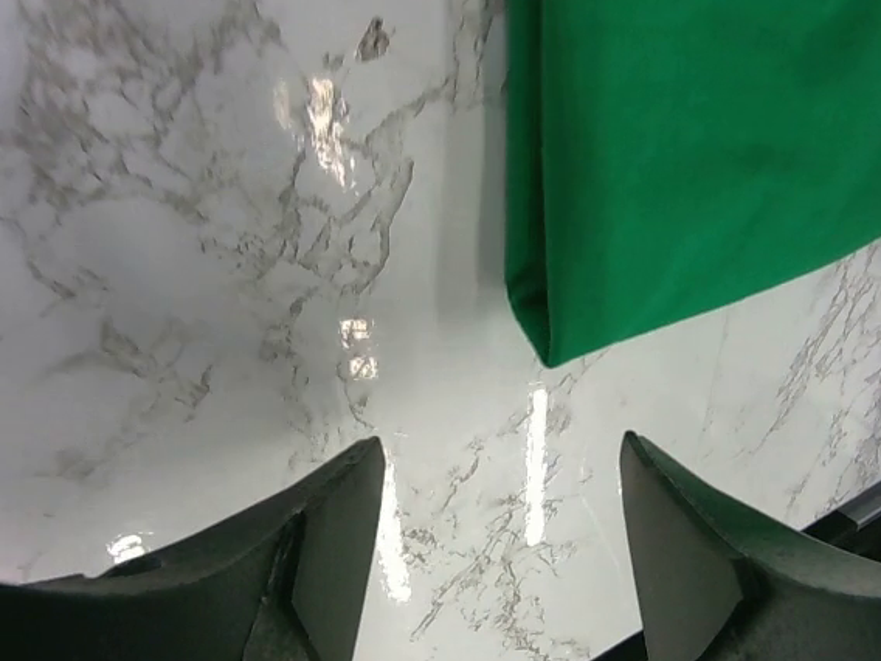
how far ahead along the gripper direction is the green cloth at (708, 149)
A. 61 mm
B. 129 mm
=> A
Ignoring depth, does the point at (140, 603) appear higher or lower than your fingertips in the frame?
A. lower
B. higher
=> A
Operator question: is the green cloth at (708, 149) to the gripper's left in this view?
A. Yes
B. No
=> B
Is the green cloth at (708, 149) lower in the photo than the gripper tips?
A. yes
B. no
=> B
